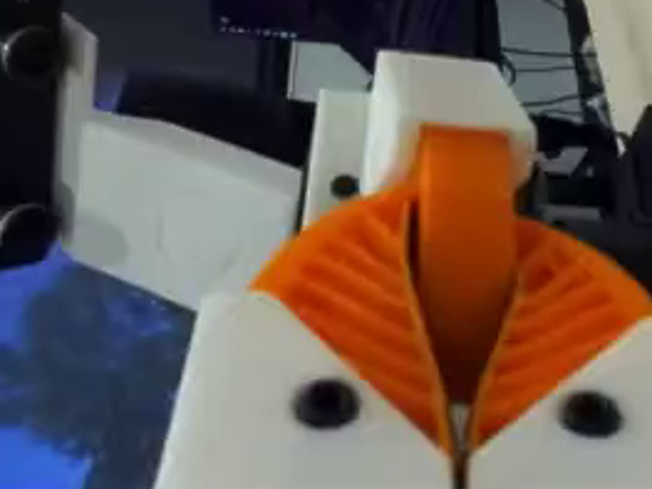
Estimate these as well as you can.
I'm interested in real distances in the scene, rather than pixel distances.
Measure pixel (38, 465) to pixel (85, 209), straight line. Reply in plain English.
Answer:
The vector from pixel (38, 465) to pixel (85, 209) has a length of 2073 millimeters.
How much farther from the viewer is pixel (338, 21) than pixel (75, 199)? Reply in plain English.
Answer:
The depth gap between pixel (75, 199) and the farther pixel (338, 21) is 867 millimeters.
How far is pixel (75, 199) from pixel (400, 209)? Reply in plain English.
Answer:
Between pixel (75, 199) and pixel (400, 209), the distance is 185 millimeters.
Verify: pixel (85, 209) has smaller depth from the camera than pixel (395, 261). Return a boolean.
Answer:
false
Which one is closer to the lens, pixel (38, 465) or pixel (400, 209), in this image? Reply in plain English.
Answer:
Of the two, pixel (38, 465) and pixel (400, 209), the one nearest the camera is pixel (400, 209).
